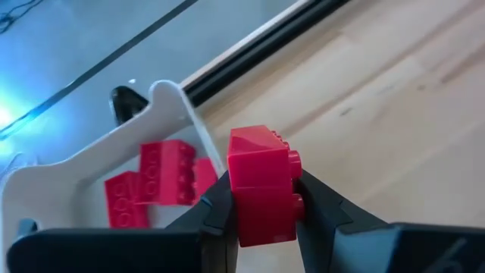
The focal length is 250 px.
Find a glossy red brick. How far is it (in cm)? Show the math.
Position in the image: (261, 186)
Opposite edges: (231, 188), (293, 180)
Apparent size = sqrt((293 - 231)^2 + (188 - 180)^2) = 63 px
True size: about 2.2 cm
Distance = focal length * true size / apparent size = 250 * 2.2 / 63 = 8.7 cm
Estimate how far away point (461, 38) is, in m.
0.241
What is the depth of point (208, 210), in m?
0.069
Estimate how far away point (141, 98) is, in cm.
32.5
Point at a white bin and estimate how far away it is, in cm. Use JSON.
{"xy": [170, 102], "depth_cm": 24.2}
